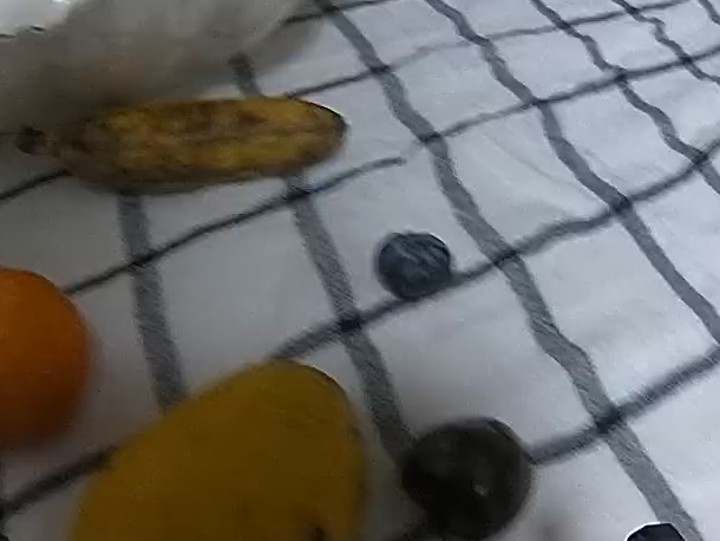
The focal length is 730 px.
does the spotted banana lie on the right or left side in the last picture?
Left.
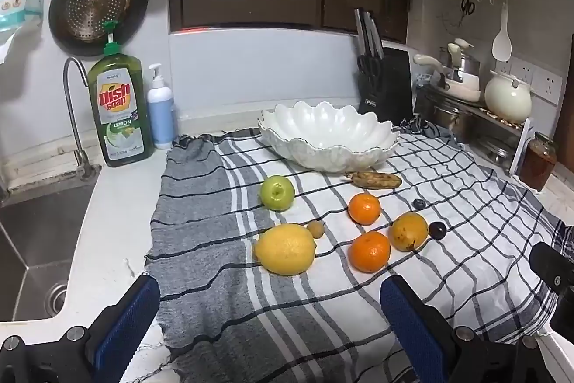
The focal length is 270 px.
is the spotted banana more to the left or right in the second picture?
Right.
